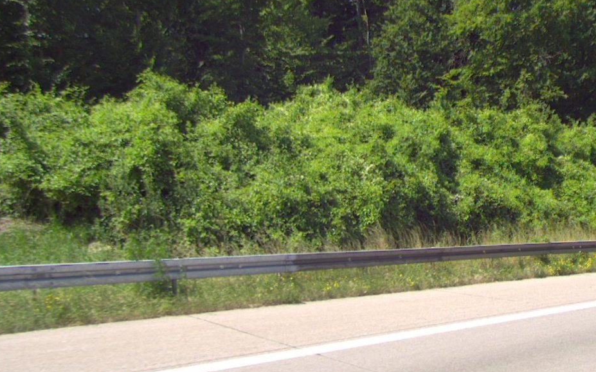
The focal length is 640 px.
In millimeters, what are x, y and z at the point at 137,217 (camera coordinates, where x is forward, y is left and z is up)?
(13412, 3243, -626)

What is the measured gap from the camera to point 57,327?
827 centimetres

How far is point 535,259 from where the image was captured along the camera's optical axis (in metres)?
15.4

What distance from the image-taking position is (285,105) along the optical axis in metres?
24.7

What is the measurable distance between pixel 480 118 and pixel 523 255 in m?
10.5

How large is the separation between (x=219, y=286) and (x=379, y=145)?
8.36 metres

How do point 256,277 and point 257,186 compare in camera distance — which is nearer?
point 256,277

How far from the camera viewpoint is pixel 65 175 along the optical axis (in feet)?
44.9

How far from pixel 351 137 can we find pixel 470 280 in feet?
22.3

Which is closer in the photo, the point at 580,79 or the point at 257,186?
the point at 257,186

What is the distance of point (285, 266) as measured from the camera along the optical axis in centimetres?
1095

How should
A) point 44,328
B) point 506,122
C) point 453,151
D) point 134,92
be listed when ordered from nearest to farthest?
1. point 44,328
2. point 134,92
3. point 453,151
4. point 506,122

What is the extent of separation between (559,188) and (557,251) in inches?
369

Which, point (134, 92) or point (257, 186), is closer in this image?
point (257, 186)

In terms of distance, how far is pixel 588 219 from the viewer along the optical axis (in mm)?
22518

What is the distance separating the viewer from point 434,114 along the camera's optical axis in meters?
21.5

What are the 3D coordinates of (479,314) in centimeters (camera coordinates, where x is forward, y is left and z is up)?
(885, -258, -177)

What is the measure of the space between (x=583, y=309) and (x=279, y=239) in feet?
21.8

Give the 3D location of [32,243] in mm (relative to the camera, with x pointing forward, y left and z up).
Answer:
(12820, 5103, -1092)

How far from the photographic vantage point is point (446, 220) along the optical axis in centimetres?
1829

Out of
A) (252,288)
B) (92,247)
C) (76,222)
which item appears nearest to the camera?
(252,288)

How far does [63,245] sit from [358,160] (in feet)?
25.5

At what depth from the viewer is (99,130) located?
15.1 meters
